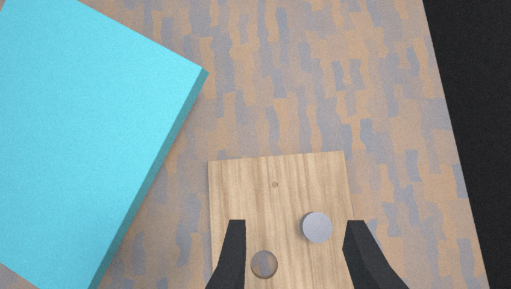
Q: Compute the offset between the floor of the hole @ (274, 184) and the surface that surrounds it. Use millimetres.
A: 3 millimetres.
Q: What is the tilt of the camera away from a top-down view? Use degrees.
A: 12°.
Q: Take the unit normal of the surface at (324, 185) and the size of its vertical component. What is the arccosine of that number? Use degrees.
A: 0°.
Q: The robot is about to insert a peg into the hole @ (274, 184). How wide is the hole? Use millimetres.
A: 5 millimetres.
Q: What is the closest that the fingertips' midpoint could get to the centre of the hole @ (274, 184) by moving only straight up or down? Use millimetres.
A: 30 millimetres.
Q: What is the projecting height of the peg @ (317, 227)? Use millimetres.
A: 17 millimetres.
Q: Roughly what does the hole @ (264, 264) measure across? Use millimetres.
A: 23 millimetres.
